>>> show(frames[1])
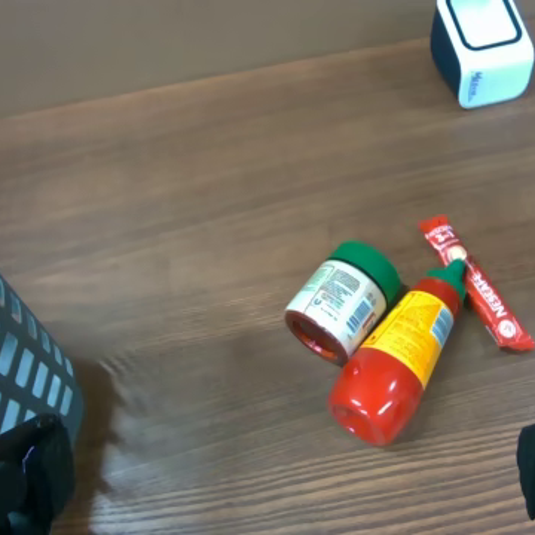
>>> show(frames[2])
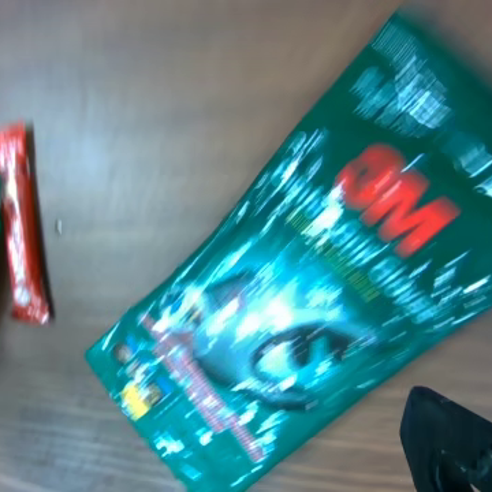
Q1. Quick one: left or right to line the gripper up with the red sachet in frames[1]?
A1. right

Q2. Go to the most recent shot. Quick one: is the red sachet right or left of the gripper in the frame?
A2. left

